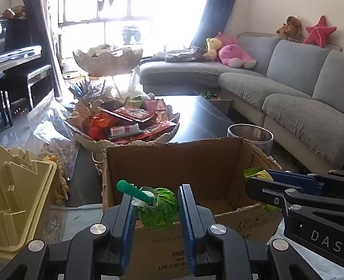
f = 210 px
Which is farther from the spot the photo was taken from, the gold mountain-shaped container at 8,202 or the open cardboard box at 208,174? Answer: open cardboard box
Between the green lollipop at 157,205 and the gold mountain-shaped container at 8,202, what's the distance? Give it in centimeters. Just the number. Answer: 21.6
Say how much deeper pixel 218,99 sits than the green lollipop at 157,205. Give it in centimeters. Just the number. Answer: 172.5
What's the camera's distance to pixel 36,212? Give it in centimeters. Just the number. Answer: 22.4
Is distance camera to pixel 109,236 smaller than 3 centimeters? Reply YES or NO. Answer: NO
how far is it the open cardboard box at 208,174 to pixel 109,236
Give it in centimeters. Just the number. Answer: 29.5
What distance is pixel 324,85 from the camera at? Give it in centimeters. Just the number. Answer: 126.5
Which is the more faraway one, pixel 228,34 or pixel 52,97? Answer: pixel 228,34
